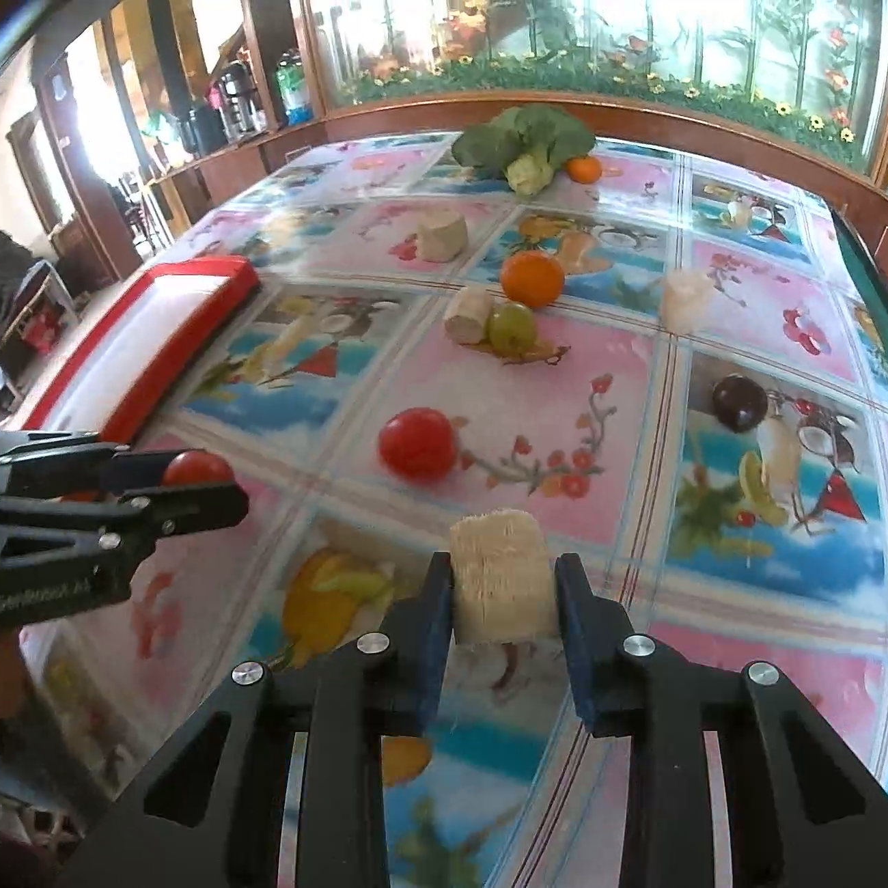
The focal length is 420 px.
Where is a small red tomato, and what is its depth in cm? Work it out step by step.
Pixel: (419, 448)
Endpoints: (378, 453), (454, 438)
Size in the image = sqrt((454 - 378)^2 + (453 - 438)^2) = 77 px
Physical size ≈ 3.2 cm
Depth = focal length * physical size / size in the image = 420 * 3.2 / 77 = 17.5 cm
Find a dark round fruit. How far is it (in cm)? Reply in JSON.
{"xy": [741, 402], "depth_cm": 16.8}
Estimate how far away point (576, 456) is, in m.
0.178
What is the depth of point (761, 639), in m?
0.128
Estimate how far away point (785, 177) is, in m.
0.756
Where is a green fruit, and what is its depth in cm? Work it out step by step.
Pixel: (513, 331)
Endpoints: (487, 328), (536, 328)
Size in the image = 536 - 487 = 49 px
Physical size ≈ 2.4 cm
Depth = focal length * physical size / size in the image = 420 * 2.4 / 49 = 20.6 cm
